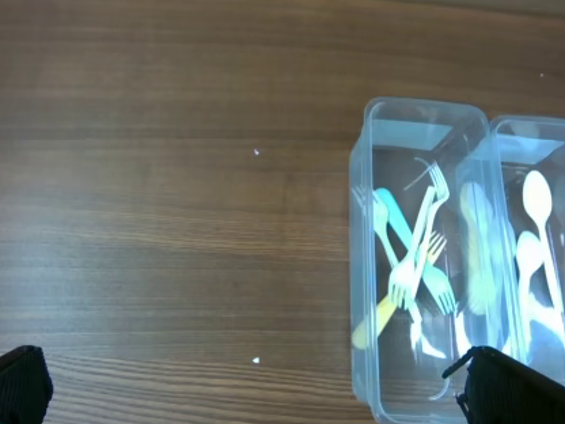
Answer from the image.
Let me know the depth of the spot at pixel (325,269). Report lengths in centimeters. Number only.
49.9
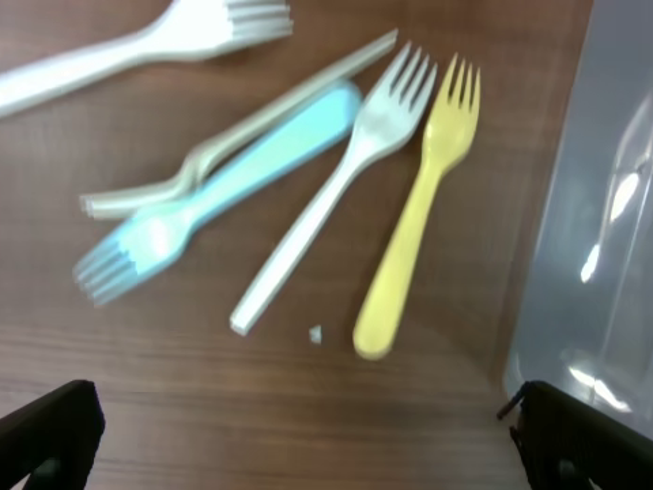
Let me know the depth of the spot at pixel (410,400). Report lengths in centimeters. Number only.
25.0
